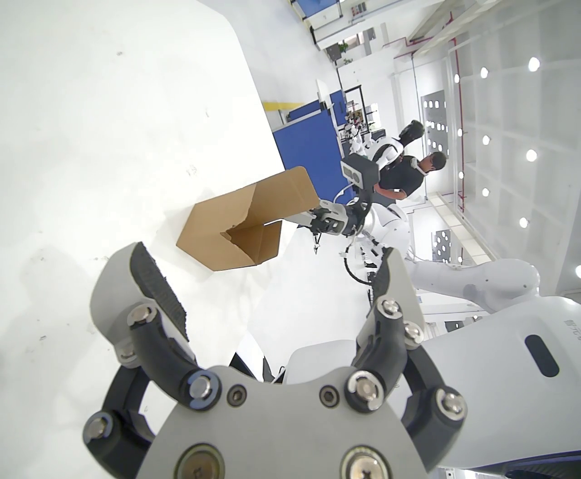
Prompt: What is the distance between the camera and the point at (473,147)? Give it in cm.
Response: It's about 541.2cm away.

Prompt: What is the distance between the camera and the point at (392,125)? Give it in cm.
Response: It's about 594.8cm away.

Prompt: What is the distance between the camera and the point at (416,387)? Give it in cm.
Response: It's about 7.4cm away.

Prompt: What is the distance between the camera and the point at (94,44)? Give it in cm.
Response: It's about 22.4cm away.

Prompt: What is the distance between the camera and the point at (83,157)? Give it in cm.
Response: It's about 20.8cm away.

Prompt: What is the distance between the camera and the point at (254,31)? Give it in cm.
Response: It's about 249.7cm away.

